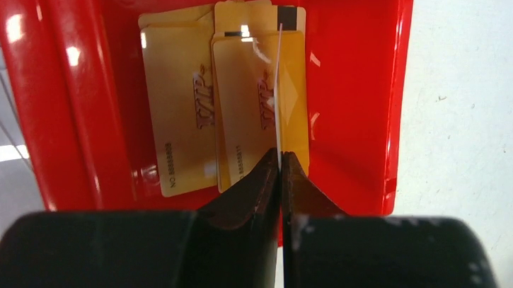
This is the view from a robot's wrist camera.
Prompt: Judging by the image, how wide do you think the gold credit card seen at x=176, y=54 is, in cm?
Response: 2.9 centimetres.

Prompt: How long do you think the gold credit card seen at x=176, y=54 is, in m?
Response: 0.084 metres.

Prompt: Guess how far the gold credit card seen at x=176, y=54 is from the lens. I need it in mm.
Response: 144 millimetres.

